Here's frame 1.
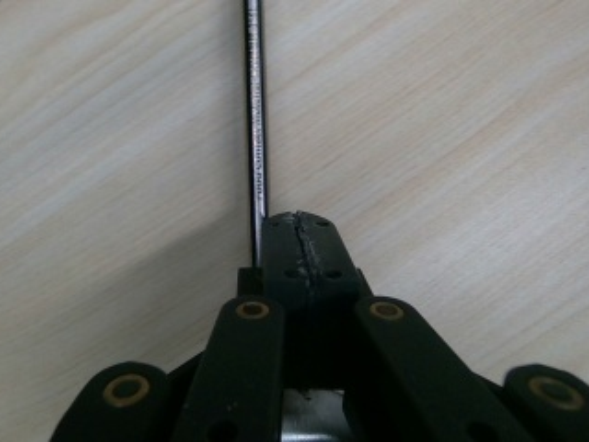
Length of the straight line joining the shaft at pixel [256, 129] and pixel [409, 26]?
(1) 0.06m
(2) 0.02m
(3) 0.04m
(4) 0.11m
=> 1
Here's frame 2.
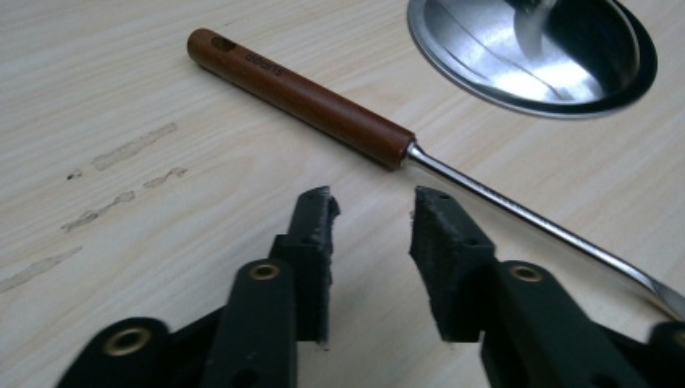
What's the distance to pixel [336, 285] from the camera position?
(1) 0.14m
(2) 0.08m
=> 1
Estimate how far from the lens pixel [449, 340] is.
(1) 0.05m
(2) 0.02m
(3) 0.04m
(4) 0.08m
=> 4
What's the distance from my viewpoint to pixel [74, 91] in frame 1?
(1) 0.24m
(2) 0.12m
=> 2
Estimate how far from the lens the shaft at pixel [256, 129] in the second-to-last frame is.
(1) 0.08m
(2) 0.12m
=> 2
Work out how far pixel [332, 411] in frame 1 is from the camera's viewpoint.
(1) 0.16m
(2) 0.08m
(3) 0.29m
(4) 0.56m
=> 2
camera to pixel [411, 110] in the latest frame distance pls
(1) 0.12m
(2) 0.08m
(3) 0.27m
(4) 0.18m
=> 4
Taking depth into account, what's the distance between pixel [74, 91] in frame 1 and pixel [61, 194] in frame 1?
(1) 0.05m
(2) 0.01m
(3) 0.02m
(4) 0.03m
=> 4
